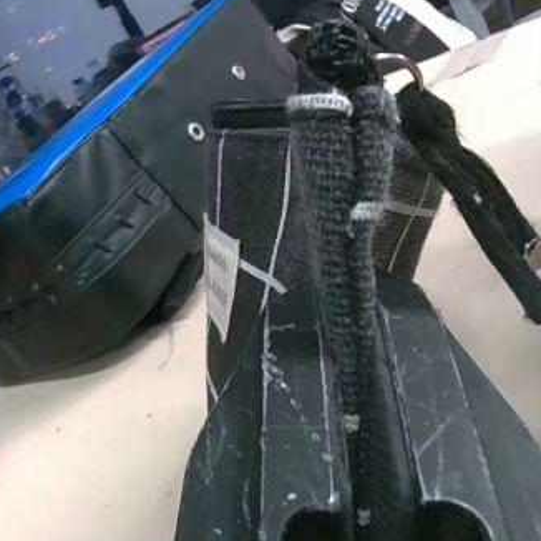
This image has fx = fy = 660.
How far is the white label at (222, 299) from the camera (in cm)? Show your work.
Real span ≈ 2.5 cm
Edges: (222, 231), (222, 339)
Apparent span = 339 - 231 = 108 px
Depth = focal length * real span / apparent span = 660 * 2.5 / 108 = 15.3 cm
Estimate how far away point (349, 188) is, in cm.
6.8
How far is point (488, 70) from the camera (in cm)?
53.0
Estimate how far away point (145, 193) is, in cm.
40.3
